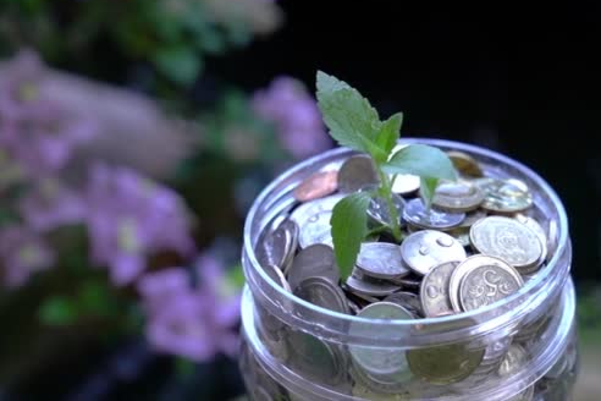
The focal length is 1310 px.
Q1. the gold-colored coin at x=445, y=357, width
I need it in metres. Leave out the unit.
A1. 0.023

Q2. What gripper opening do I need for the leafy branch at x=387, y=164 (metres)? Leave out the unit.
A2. 0.038

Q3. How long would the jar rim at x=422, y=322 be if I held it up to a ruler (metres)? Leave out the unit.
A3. 0.100

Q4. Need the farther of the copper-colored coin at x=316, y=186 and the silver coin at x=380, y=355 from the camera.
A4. copper-colored coin

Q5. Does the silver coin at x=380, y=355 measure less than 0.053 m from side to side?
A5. yes

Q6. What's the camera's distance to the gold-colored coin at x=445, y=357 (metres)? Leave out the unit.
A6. 0.387

